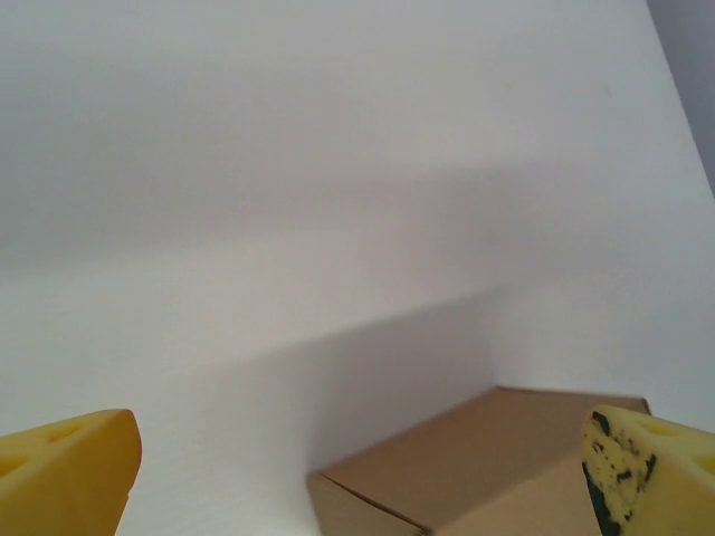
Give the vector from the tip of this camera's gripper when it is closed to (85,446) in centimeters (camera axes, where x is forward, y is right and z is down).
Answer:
(-1.4, -5.1, -0.2)

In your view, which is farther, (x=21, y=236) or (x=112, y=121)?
(x=112, y=121)

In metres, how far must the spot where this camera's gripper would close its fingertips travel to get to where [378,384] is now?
0.173

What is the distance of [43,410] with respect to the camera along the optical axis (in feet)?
0.608

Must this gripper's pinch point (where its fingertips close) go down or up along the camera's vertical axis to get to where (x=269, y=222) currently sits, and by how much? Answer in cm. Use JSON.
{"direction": "up", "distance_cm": 6.0}

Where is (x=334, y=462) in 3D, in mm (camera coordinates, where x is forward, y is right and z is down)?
(241, -11, 107)

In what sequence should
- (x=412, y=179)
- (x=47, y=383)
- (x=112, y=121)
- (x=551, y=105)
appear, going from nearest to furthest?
(x=47, y=383)
(x=112, y=121)
(x=412, y=179)
(x=551, y=105)

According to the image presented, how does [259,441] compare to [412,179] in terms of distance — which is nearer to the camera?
[259,441]

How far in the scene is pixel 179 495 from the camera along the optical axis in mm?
203

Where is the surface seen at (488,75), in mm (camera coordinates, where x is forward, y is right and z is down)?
(361, 112, -160)

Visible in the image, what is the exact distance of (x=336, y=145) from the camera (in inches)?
10.98

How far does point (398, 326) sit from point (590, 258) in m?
0.210

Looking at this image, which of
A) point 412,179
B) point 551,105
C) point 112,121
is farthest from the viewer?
point 551,105

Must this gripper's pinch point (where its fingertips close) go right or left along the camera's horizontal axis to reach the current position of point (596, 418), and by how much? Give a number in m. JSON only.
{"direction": "right", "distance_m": 0.049}

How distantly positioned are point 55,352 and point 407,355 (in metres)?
0.186

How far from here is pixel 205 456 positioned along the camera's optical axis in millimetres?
211

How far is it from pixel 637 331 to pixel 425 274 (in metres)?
0.236

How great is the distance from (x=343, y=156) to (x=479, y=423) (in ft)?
0.591

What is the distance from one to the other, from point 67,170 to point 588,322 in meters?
0.377

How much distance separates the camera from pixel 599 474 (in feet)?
0.292

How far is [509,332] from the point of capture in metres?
0.319

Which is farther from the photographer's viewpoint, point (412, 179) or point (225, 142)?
point (412, 179)

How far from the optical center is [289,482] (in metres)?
0.227

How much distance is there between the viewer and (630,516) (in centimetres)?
8.0

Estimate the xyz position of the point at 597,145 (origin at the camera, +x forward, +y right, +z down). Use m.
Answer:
(0.416, 0.233, -0.117)

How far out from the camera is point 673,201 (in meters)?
0.463

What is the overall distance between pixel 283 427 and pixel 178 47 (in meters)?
0.216
